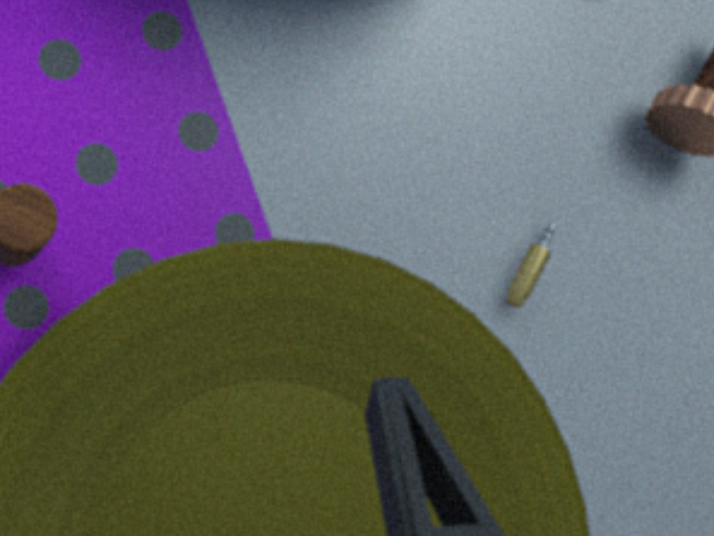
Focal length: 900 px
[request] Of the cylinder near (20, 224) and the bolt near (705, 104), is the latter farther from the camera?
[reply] Yes
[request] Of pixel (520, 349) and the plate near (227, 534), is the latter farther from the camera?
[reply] No
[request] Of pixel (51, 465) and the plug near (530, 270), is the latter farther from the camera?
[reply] Yes
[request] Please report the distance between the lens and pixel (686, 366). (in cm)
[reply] 44.7 cm from the camera.
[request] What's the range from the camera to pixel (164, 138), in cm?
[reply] It's about 35.5 cm away.
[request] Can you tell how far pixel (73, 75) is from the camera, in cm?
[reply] The depth is 34.1 cm.
